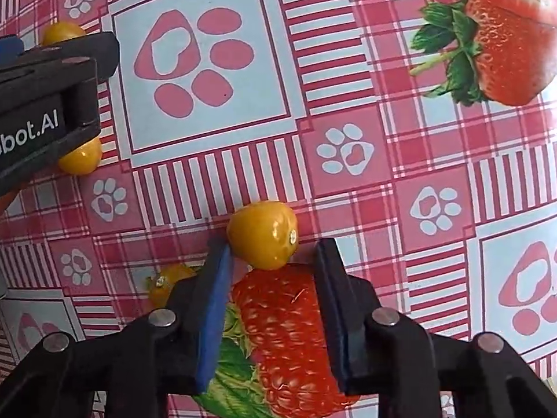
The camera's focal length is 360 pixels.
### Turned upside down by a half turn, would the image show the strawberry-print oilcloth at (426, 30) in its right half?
No.

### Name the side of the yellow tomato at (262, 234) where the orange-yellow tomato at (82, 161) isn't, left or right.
Right.

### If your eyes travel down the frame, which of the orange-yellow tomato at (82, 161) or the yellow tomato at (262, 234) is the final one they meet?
The yellow tomato.

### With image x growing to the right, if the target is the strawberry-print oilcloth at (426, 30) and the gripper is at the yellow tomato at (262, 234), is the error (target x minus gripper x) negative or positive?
Positive.

